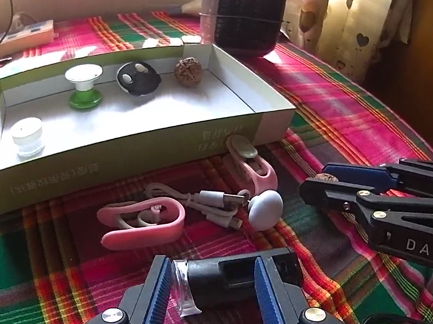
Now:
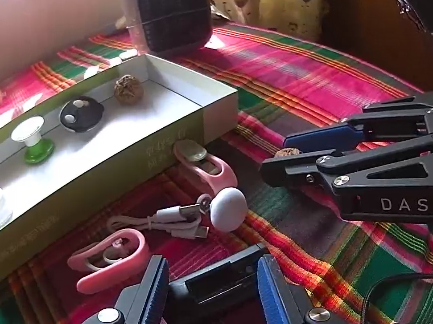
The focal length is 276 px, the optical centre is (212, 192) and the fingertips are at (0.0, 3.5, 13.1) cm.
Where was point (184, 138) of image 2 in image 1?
[239, 134]
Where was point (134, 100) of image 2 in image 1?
[192, 84]
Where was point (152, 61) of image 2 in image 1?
[217, 53]
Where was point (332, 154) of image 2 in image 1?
[372, 191]
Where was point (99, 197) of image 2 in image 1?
[145, 161]
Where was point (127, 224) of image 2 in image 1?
[168, 195]
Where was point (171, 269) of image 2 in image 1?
[199, 248]
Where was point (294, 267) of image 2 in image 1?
[308, 279]
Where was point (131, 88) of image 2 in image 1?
[193, 72]
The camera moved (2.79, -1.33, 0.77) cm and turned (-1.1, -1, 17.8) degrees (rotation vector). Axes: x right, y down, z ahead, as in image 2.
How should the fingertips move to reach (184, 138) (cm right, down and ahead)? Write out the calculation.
Same point in image 1: (239, 134)
Lens distortion: small
Corrected for the turn = (239, 134) rotated by (1.1, 1, -17.8) degrees = (224, 122)
Disparity in x = 224 - 184 = 40 px
Pixels from centre = 224 - 212 = 12 px
Depth = (focal length * move right - pixels from centre * move ahead) / disparity = (276 * 2.79 - 12 * 0.77) / 40 = (770.04 - 9.24) / 40 = 760.8 / 40 = 19.0 cm
Right of the camera = (x - centre x) * depth / focal length = (184 - 212) * 19.0 / 276 = -1.9 cm
Down from the camera = (y - centre y) * depth / focal length = (138 - 192) * 19.0 / 276 = -3.7 cm
Offset = (right, down, depth) - fingertips = (-1.9, -3.7, 19.0) - (0.0, 3.5, 13.1) = (-1.9, -7.2, 5.9) cm
Between the fingers? no
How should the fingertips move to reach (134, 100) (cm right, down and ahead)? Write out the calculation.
Same point in image 1: (192, 84)
Lens distortion: small
Corrected for the turn = (192, 84) rotated by (1.1, 1, -17.8) degrees = (164, 89)
Disparity in x = 164 - 134 = 30 px
Pixels from centre = 164 - 212 = -48 px
Depth = (focal length * move right - pixels from centre * move ahead) / disparity = (276 * 2.79 - (-48) * 0.77) / 30 = (770.04 - (-36.96)) / 30 = 807 / 30 = 26.9 cm
Right of the camera ≈ -8.2 cm
Down from the camera ≈ -9.6 cm
Offset = (right, down, depth) - fingertips = (-8.2, -9.6, 26.9) - (0.0, 3.5, 13.1) = (-8.2, -13.1, 13.8) cm
Between the fingers? no
